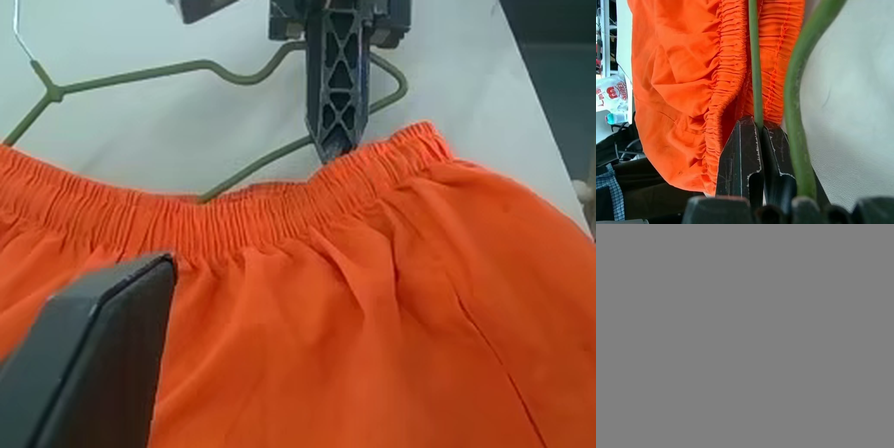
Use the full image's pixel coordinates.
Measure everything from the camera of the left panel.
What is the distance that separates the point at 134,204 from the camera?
1.022 feet

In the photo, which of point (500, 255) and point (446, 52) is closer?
point (500, 255)

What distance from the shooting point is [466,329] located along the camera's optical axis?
9.62 inches

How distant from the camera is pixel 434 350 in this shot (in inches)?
9.69

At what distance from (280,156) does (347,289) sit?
0.368ft

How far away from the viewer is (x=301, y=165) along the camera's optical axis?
0.347 meters

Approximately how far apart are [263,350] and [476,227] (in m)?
0.096

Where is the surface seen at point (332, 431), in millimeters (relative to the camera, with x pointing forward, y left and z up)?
(235, -12, -72)

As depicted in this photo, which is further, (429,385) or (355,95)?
(355,95)

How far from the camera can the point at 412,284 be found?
0.854ft

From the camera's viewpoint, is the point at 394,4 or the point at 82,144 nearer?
the point at 394,4

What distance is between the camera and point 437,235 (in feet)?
0.886

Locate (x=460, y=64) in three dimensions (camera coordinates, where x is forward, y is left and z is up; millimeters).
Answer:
(373, -90, 88)

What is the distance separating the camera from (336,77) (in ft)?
0.994

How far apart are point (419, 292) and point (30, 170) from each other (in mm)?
189

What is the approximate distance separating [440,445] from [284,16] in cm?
18.9

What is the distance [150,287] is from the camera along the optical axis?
0.093 meters
